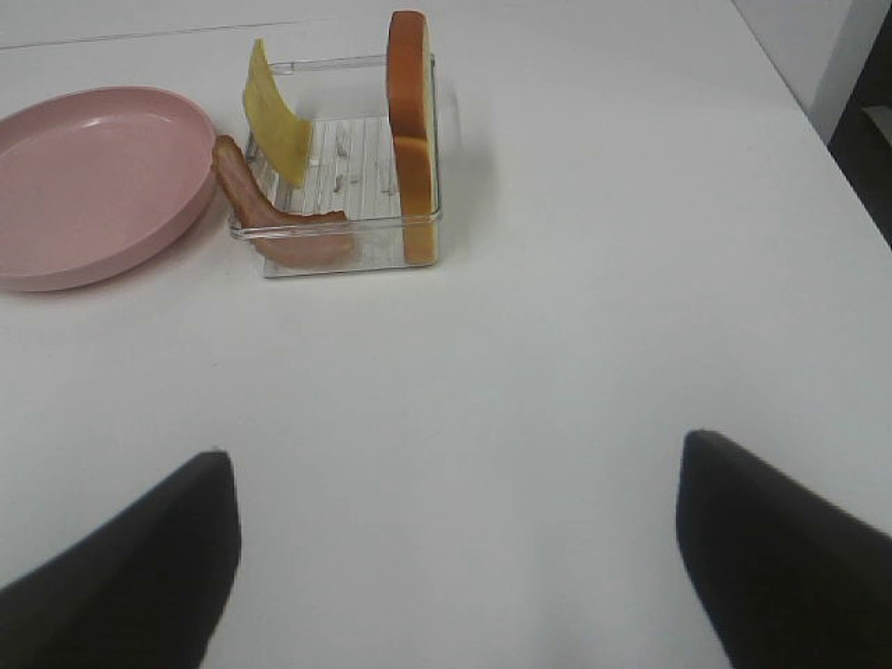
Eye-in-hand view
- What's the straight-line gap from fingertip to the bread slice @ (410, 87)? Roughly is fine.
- 30 centimeters.
